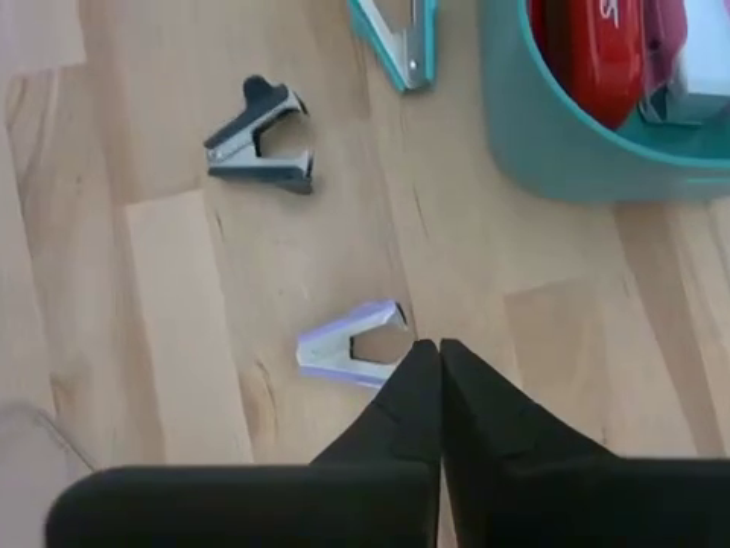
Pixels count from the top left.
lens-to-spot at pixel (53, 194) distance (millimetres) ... 259
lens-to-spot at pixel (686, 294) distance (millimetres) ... 240
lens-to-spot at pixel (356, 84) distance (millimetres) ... 256
